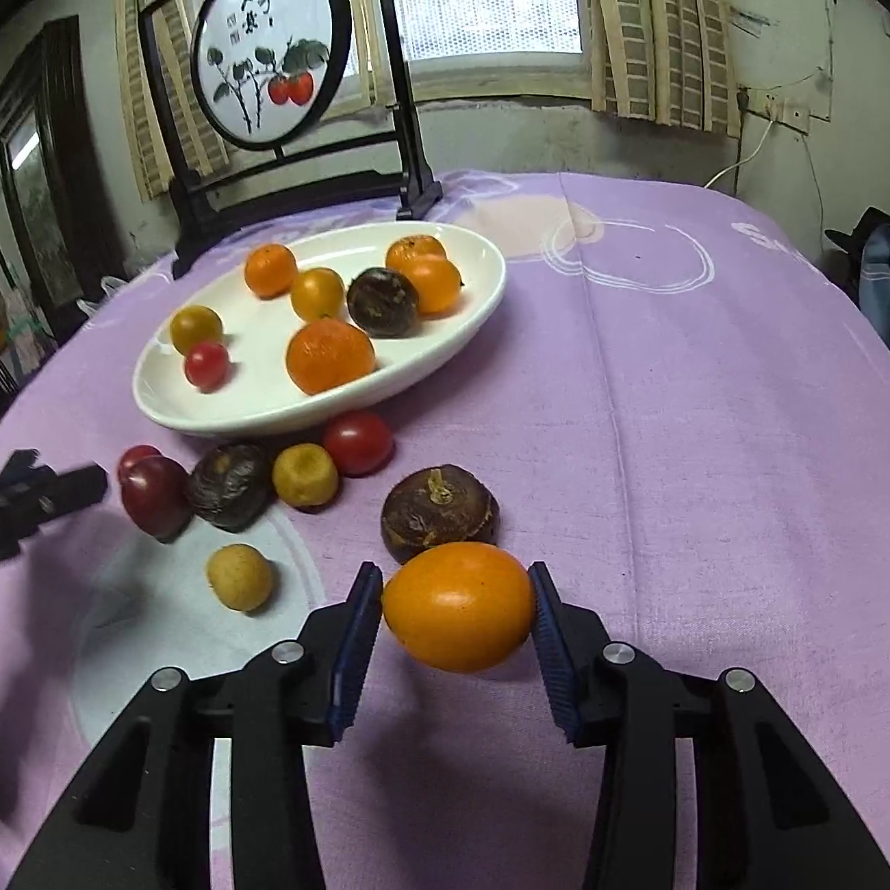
Between the small yellow fruit near (241,577) and the smooth orange fruit near (458,606), the tinier object in reality is the small yellow fruit.
toward the smooth orange fruit near (458,606), the camera-relative depth direction for the white oval plate near (234,418): closer
The vertical direction in the picture that takes the smooth orange fruit near (458,606) to the white oval plate near (234,418) is up.
To place the smooth orange fruit near (458,606) at the white oval plate near (234,418), the robot would have to move it horizontally to the left in the image.
To be horizontally centred in the photo, the small yellow fruit near (241,577) would need to move right.
